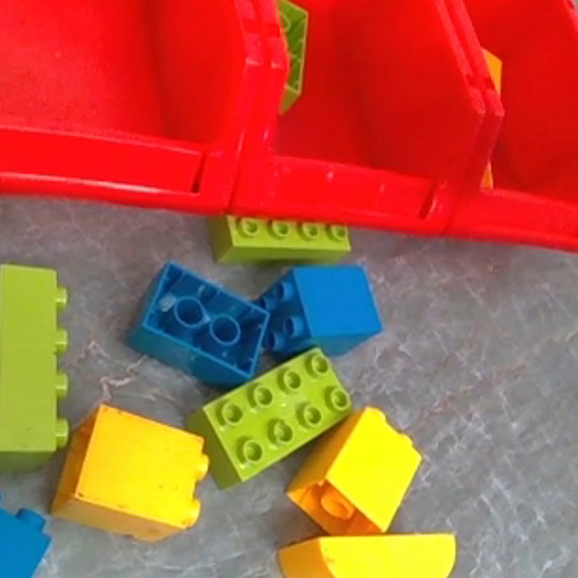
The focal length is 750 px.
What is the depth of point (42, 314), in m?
0.249
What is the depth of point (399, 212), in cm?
35.6
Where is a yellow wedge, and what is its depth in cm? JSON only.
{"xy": [369, 567], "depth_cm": 26.8}
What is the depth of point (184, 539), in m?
0.272
